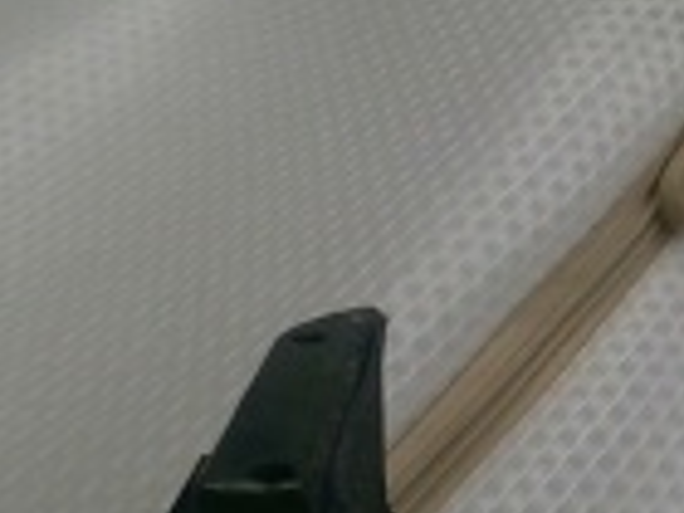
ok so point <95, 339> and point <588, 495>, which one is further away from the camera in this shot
point <95, 339>
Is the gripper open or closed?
It can't be determined, because only one black finger is clearly in view.
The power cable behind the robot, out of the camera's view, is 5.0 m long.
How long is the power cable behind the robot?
5.0 m
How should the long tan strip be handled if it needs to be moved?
Grip it gently across its narrow sides and lift slowly, in case it is attached to something.
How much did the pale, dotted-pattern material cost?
Can't tell from the photo.
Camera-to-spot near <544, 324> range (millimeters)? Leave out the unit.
156
